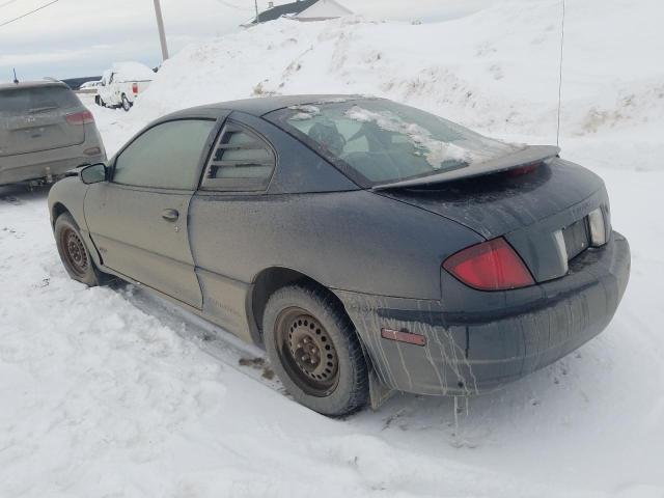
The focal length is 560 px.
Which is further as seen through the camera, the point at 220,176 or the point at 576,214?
the point at 220,176

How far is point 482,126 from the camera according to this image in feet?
30.4

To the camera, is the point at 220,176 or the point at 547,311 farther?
the point at 220,176

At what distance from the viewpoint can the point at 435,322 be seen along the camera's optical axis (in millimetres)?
2258

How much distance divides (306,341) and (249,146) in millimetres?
1095

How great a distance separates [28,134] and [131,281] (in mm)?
4733

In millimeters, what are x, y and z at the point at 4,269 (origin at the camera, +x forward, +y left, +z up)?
(5191, 3027, -187)

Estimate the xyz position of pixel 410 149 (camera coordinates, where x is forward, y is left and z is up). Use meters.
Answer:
(2.93, -0.41, 0.52)

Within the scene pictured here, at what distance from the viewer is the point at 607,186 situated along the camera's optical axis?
566 centimetres

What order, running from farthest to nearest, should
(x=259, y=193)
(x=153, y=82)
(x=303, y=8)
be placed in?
(x=303, y=8) > (x=153, y=82) > (x=259, y=193)

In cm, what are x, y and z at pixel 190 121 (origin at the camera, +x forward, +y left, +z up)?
(352, 89, 80)

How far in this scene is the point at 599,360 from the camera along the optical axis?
3.08 meters

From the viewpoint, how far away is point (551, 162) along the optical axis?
9.88 feet

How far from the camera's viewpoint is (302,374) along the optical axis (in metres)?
2.94

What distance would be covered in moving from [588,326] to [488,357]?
1.80ft

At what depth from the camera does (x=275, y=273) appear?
2.94m

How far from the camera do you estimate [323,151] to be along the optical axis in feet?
9.07

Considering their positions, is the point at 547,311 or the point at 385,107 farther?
the point at 385,107

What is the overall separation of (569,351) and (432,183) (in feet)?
3.11

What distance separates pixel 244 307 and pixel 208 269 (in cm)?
35

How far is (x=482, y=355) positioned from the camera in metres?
2.25

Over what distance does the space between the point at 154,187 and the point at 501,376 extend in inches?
96.7

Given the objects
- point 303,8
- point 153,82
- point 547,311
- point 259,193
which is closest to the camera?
point 547,311
